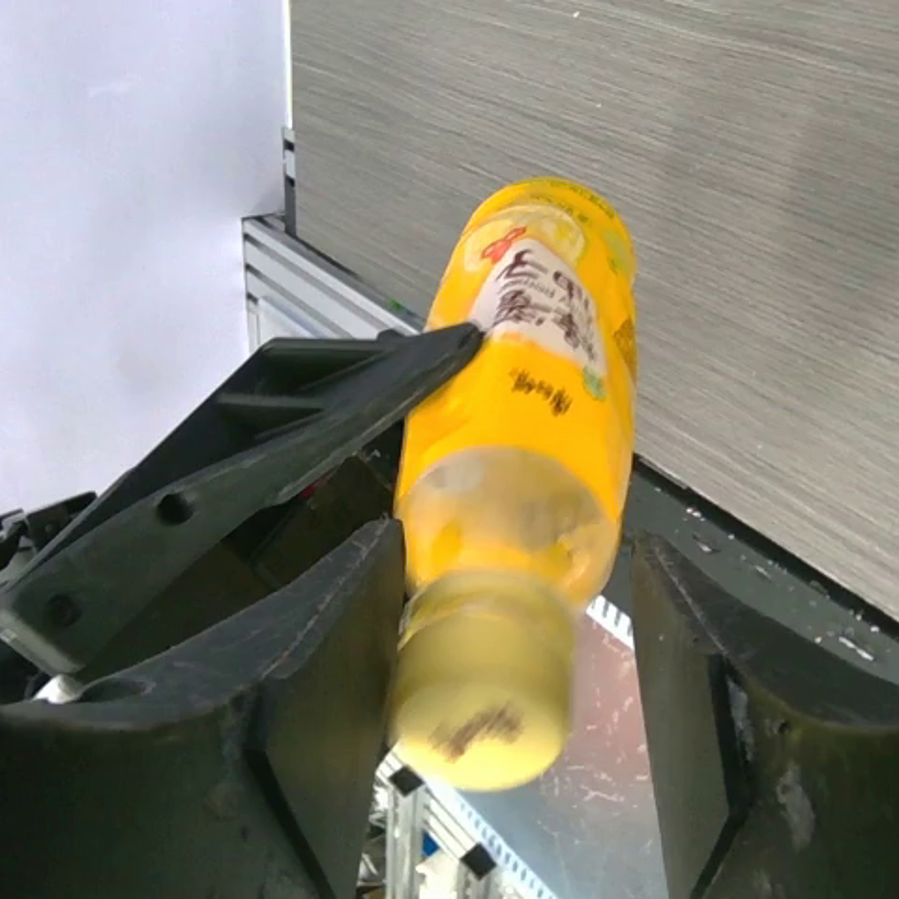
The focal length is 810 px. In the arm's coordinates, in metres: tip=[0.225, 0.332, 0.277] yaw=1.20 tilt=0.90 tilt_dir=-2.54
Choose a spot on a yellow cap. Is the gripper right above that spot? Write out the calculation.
Yellow cap: at (482, 678)
Where the gripper would land: (512, 543)
Gap right in the image ≈ 0.019 m (measured in the arm's xy plane; from this camera angle, the point appears left of the landing spot)
Gap up in the image ≈ -0.007 m
Image right, in the arm's axes = (cos(yaw), sin(yaw)) = (cos(1.20), sin(1.20)) = (0.362, 0.932)
Image up, in the arm's axes = (-sin(yaw), cos(yaw)) = (-0.932, 0.362)
Move = gap right × image right + gap up × image up = 0.019 × (0.362, 0.932) + (-0.007) × (-0.932, 0.362) = (0.013, 0.015) m
Goal = tip + move = (0.225, 0.332) + (0.013, 0.015) = (0.238, 0.347) m
Distance to move = √(0.013² + 0.015²) = 0.01985 m
Lined up (within 0.02 m)? 0.01985 < 0.02, so yes
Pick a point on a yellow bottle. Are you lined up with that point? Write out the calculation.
Yellow bottle: at (521, 431)
Where the gripper would land: (512, 543)
Gap right in the image ≈ -0.018 m
Gap up in the image ≈ 0.011 m
Image right, in the arm's axes = (cos(yaw), sin(yaw)) = (cos(1.20), sin(1.20)) = (0.362, 0.932)
Image up, in the arm's axes = (-sin(yaw), cos(yaw)) = (-0.932, 0.362)
Move = gap right × image right + gap up × image up = -0.018 × (0.362, 0.932) + 0.011 × (-0.932, 0.362) = (-0.017, -0.013) m
Goal = tip + move = (0.225, 0.332) + (-0.017, -0.013) = (0.208, 0.319) m
Distance to move = √((-0.017)² + (-0.013)²) = 0.021 m
Lined up (within 0.02 m)? 0.021 ≥ 0.02, so no
